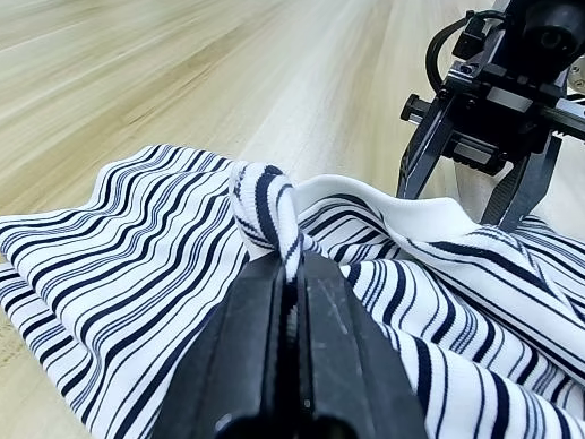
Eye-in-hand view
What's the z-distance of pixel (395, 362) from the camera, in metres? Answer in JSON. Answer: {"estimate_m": 0.058}
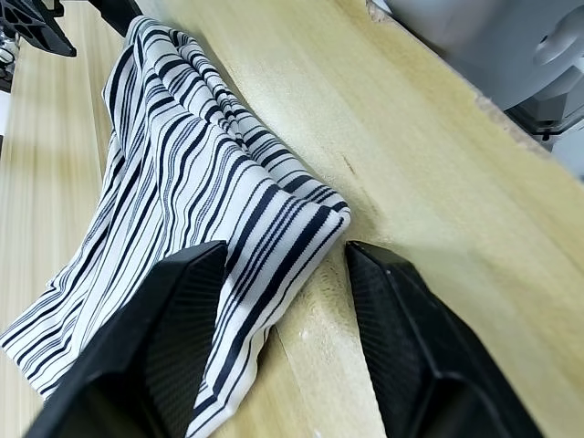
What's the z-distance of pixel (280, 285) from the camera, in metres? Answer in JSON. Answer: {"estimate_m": 0.097}
